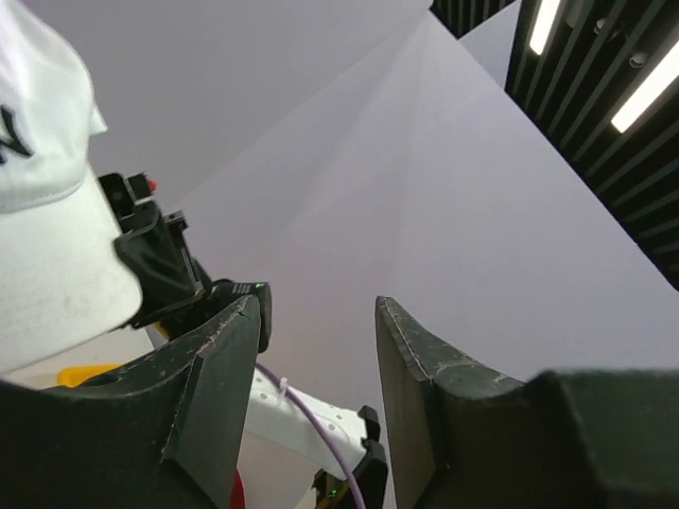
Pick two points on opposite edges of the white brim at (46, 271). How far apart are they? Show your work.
Real size ≈ 7.2 cm
Edges: (21, 211), (78, 344)
Size in the image = sqrt((78 - 21)^2 + (344 - 211)^2) = 145 px
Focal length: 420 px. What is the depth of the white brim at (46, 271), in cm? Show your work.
Depth = focal length * real size / size in the image = 420 * 7.2 / 145 = 20.9 cm
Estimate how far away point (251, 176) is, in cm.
100.0
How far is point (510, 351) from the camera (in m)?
0.78
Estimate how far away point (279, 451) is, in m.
0.89
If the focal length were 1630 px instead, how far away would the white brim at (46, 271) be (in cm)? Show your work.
Depth = focal length * real size / size in the image = 1630 * 7.2 / 145 = 80.9 cm
